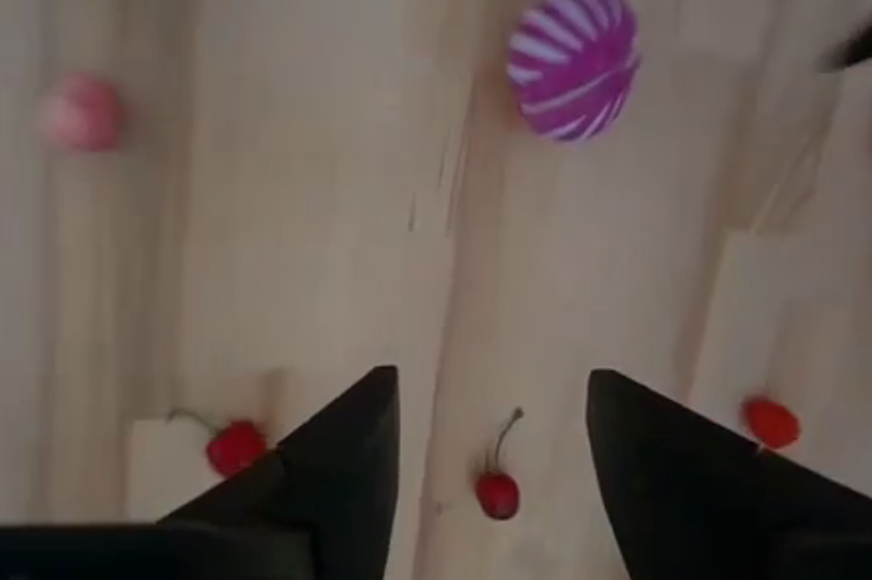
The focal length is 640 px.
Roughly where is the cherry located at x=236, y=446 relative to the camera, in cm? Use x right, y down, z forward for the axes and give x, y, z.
(-8.7, 6.7, 27.8)
